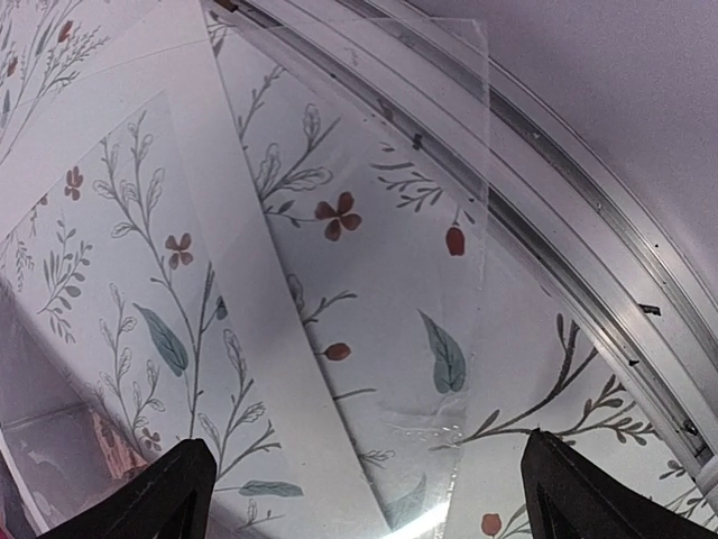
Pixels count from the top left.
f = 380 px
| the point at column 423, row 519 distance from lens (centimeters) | 11.3 |
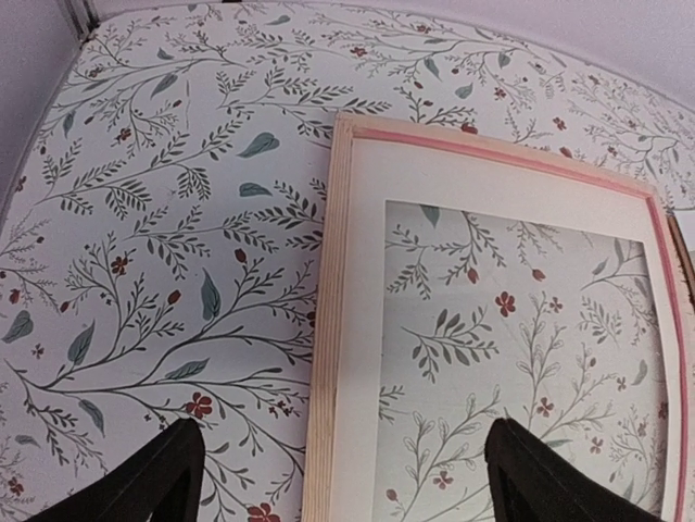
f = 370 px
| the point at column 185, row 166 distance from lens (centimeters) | 24.8 |
